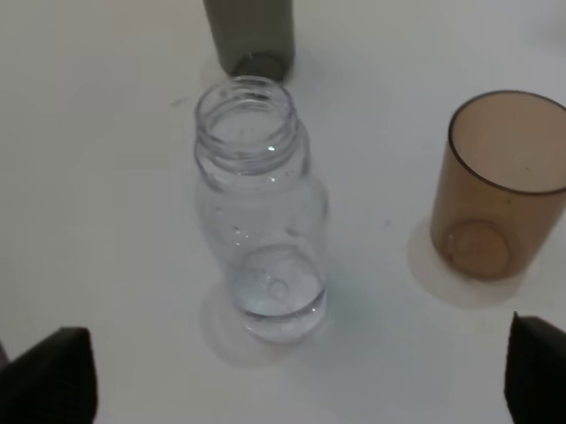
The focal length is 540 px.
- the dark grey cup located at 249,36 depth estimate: 0.406 m
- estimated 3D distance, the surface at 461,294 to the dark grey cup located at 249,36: 0.238 m
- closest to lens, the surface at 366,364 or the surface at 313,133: The surface at 366,364
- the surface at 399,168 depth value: 0.391 m
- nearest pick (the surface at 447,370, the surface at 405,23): The surface at 447,370
